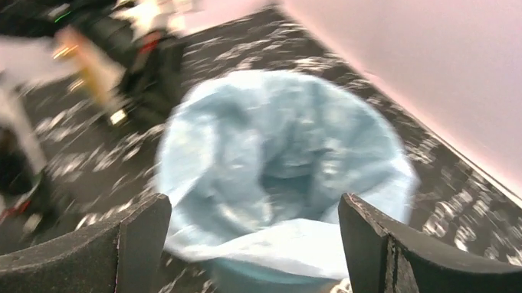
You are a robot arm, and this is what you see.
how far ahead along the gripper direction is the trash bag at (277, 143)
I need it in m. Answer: 0.201
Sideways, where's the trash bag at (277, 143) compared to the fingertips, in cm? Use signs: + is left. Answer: -2.0
